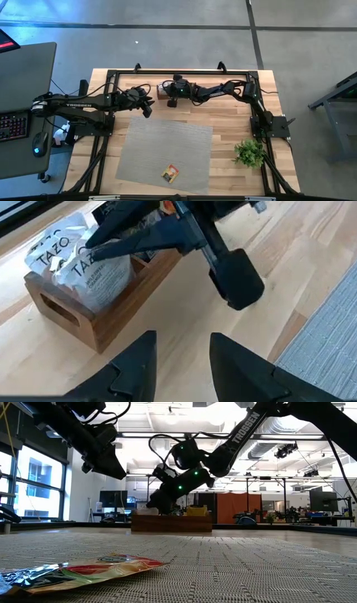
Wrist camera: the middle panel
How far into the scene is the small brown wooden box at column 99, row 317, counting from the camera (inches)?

approx. 8.6 inches

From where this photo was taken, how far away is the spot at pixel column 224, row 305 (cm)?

approx. 30.1 centimetres

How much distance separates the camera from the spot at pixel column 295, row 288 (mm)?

approx. 331 millimetres

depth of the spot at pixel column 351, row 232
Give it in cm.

approx. 41.1 centimetres

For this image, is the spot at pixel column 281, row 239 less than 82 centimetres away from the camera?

yes

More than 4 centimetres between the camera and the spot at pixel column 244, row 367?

yes

